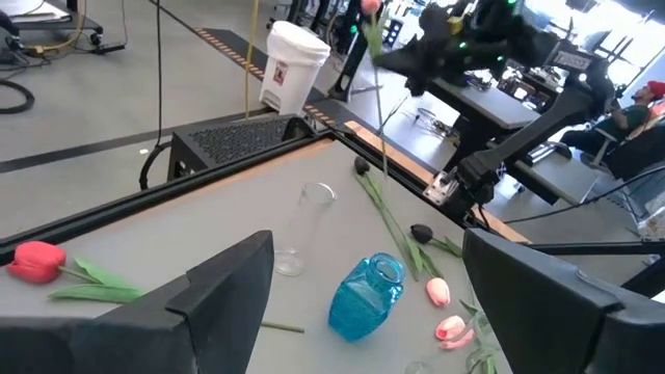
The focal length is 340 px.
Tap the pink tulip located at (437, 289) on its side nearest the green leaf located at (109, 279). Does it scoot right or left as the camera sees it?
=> Right.
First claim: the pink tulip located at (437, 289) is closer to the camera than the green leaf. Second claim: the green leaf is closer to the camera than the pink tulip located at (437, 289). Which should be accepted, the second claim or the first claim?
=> The second claim.
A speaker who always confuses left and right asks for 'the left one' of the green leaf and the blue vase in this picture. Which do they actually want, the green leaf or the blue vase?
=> The blue vase.
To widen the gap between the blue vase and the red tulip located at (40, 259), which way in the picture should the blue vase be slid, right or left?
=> Right.
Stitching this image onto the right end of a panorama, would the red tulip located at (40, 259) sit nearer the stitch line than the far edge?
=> Yes.
